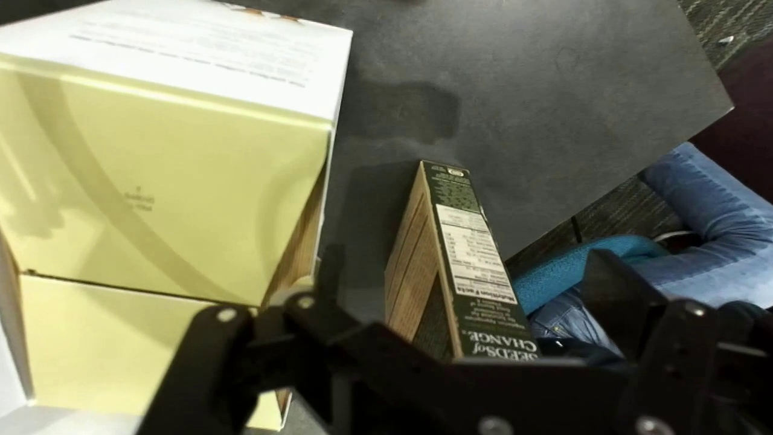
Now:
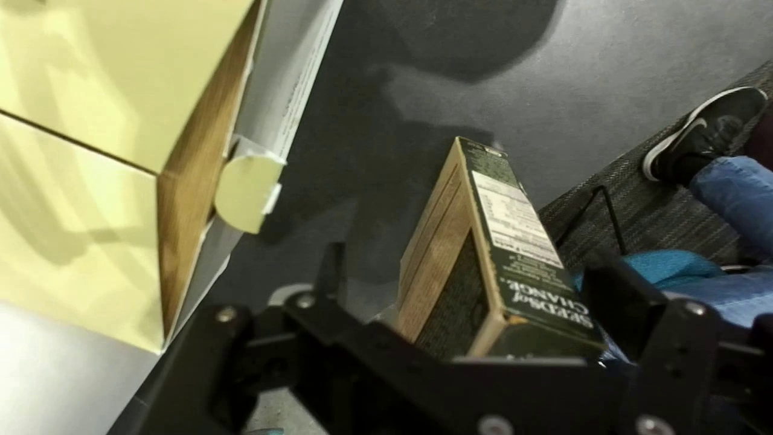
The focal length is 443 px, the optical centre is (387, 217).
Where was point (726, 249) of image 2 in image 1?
[671, 218]
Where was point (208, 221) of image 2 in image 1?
hidden
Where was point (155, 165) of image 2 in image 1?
hidden
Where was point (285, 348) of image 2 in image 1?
on the gripper
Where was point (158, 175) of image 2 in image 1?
hidden
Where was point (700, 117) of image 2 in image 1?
hidden
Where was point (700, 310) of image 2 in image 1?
on the gripper
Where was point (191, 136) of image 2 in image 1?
hidden
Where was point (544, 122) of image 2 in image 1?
hidden
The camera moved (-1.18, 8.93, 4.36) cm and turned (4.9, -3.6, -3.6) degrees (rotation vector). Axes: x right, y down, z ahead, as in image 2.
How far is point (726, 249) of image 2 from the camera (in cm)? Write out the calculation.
Same point in image 1: (671, 218)
Lens distortion: small
Without the rotation = (671, 218) rotated by (-4.9, 3.6, 3.6) degrees = (712, 277)
Shift in y = 277 − 249 = 28 px
Pixels from centre = 277 − 217 = 60 px
Depth = (focal length × move down − pixels from centre × move ahead) / shift = (443 × 8.93 − 60 × 4.36) / 28 = (3955.99 − 261.6) / 28 = 3694.39 / 28 = 131.9 cm
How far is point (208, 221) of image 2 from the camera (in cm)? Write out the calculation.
Same point in image 1: hidden, so can't triangulate
Depth by eye ≈ 15.1 cm
